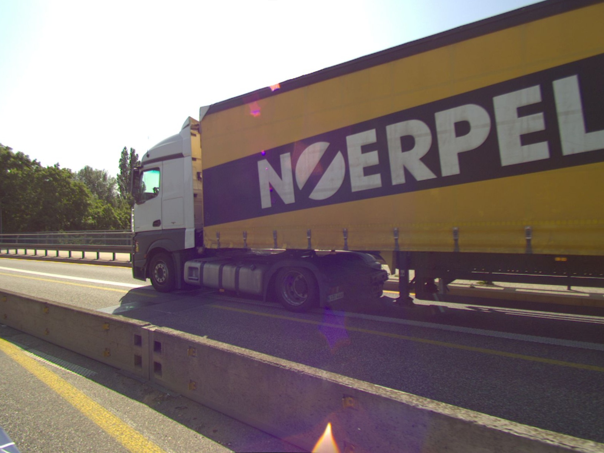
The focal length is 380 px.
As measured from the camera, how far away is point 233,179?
7116 mm

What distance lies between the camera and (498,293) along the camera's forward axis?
657 cm

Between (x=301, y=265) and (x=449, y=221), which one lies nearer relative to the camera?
(x=449, y=221)

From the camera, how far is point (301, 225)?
248 inches

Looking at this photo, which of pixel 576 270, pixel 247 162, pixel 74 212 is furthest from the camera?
pixel 74 212

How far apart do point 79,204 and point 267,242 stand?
32.6 m

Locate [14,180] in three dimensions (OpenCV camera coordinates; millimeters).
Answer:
(-26131, -4060, 32355)

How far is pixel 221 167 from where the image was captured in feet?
24.0

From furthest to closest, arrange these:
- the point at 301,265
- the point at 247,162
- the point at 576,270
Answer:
the point at 247,162 > the point at 301,265 > the point at 576,270

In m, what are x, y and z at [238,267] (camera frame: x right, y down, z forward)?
(-1.23, 0.76, 7.15)

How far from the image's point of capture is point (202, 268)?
7.65 m

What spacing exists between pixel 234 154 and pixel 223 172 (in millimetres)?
431

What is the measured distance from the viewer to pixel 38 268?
1389 cm

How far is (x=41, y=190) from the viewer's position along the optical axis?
32.5 meters

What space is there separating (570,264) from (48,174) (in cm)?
3860

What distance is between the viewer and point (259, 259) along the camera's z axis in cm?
734

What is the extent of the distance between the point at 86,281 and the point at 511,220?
33.2 ft

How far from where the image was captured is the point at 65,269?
13.2 meters

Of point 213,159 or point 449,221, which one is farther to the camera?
point 213,159

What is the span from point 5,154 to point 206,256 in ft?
126

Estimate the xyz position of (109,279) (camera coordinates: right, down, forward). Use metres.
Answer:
(-5.53, 1.49, 10.43)

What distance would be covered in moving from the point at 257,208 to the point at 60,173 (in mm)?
33856
